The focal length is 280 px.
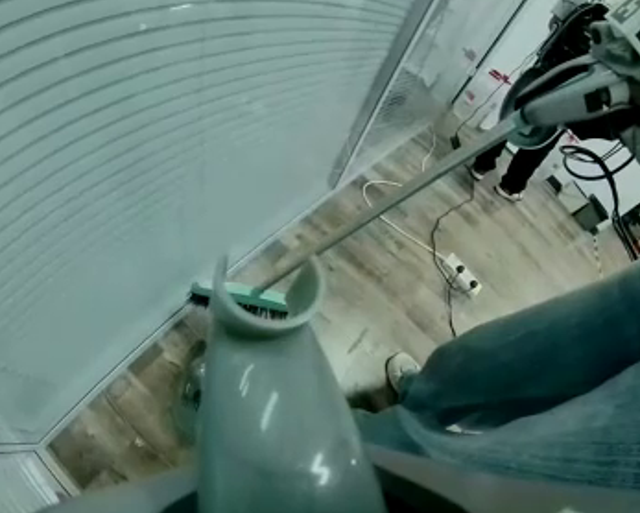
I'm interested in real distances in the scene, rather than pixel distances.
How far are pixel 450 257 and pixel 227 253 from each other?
35.17 inches

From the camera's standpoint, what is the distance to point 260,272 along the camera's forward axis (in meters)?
0.838

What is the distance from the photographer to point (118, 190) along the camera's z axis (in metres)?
0.319

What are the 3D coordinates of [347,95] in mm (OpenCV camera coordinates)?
(77, -426, 706)

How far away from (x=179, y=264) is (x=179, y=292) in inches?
4.58

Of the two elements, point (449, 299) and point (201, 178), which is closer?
point (201, 178)

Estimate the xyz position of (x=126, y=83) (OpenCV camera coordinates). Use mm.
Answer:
(-196, -193, 240)

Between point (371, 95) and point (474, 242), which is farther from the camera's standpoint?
point (474, 242)

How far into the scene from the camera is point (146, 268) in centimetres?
47.6

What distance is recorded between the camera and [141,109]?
277mm

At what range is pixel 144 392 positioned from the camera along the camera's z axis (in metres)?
0.548

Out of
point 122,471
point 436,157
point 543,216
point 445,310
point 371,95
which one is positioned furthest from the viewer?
point 543,216

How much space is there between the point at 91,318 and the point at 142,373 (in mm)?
257

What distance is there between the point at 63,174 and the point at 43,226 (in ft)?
0.222

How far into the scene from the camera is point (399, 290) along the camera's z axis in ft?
3.231

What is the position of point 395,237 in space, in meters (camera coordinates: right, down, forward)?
(0.306, -0.082, 1.132)

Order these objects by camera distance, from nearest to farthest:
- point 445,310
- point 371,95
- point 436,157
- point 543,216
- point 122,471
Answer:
1. point 122,471
2. point 371,95
3. point 445,310
4. point 436,157
5. point 543,216

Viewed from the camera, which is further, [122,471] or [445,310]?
[445,310]

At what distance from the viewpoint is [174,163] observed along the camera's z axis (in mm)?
381

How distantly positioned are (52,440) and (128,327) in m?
0.363

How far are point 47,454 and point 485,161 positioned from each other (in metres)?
2.433

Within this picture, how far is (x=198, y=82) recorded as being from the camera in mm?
322

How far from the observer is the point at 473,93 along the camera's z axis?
85.55 inches
